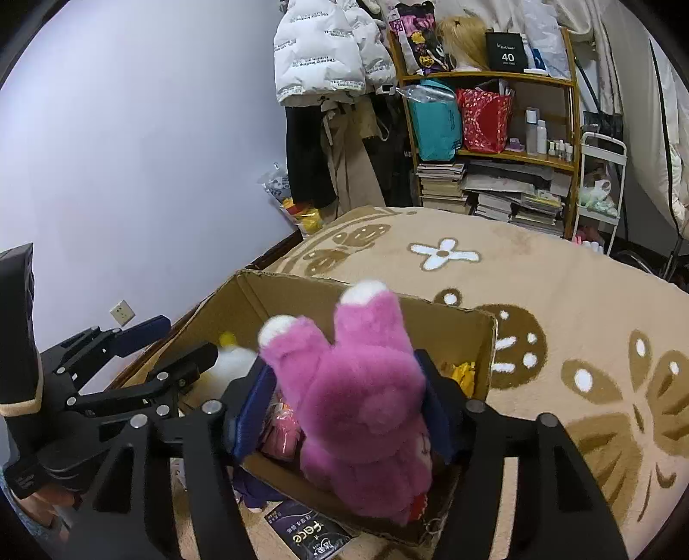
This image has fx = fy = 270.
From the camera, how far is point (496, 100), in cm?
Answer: 65
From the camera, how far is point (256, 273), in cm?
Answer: 25
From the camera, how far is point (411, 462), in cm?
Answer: 9
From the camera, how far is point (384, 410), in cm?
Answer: 8
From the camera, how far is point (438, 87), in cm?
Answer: 74
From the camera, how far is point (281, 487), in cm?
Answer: 11
